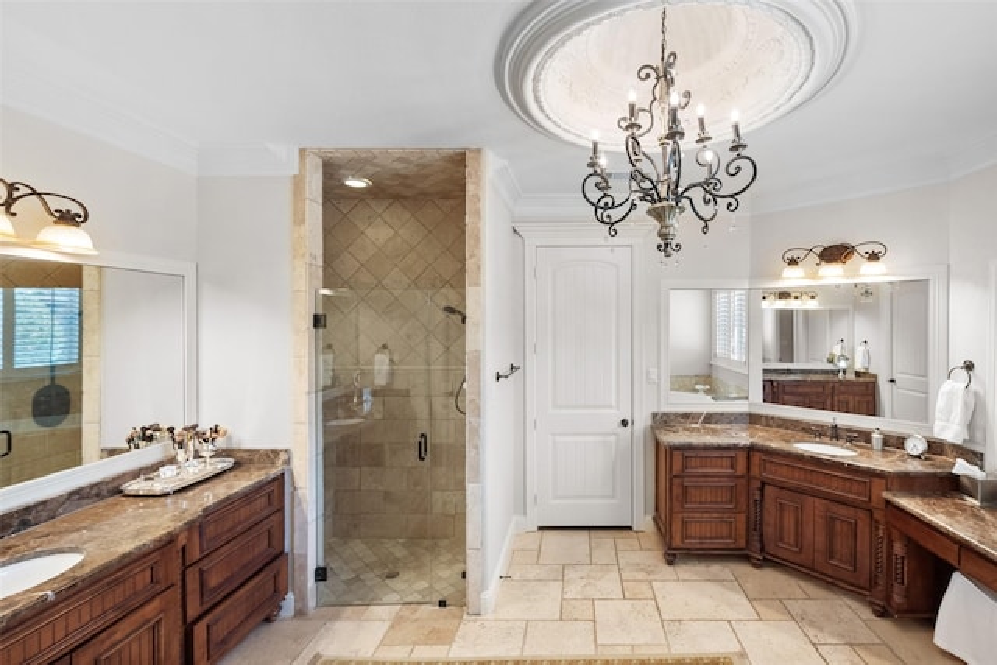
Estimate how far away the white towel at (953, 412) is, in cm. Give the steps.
Endpoints: (958, 381), (948, 441)
True span ≈ 33.9 cm
Span in pixels = √((958 − 948)² + (441 − 381)²) = 61 px
Focal length ≈ 450 px
Distance from the camera = focal length × true span / span in pixels = 450 × 33.9 / 61 = 250.1 cm
